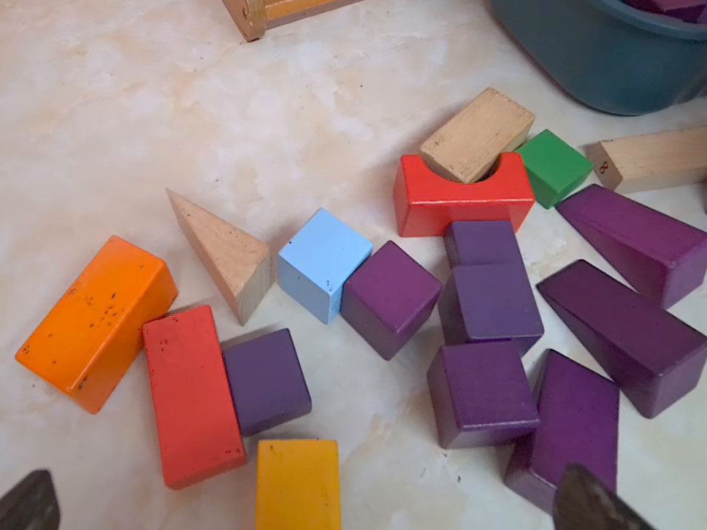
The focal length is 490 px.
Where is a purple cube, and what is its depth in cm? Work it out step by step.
Location: (578, 398)
Opposite edges: (549, 513), (596, 373)
Size in pixels = √((596 - 549)² + (513 - 373)²) = 148 px
Real size ≈ 5.4 cm
Depth = focal length · real size / size in pixels = 490 · 5.4 / 148 = 17.9 cm
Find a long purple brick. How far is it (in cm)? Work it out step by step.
Location: (651, 353)
Opposite edges: (593, 355), (655, 303)
Size in pixels = √((655 - 593)² + (355 - 303)²) = 81 px
Real size ≈ 3.2 cm
Depth = focal length · real size / size in pixels = 490 · 3.2 / 81 = 19.4 cm
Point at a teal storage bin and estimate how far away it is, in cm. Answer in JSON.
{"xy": [632, 61], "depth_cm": 25.2}
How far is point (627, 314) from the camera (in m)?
0.21
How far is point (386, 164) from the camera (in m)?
0.27
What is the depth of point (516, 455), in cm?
18.3
